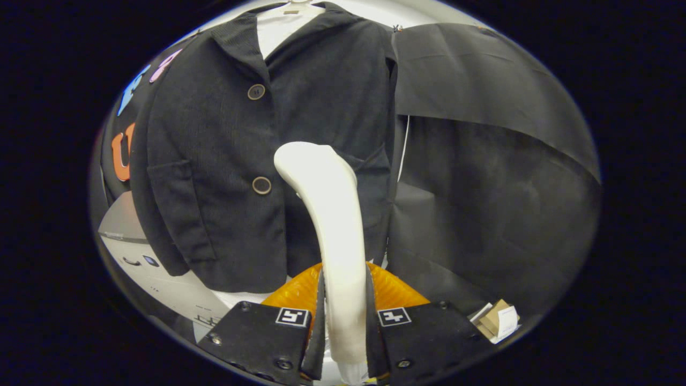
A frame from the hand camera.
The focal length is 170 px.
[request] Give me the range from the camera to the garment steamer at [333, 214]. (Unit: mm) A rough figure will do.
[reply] 114
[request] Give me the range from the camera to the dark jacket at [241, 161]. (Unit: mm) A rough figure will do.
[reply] 162
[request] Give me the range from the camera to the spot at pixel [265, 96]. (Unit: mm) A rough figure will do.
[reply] 145
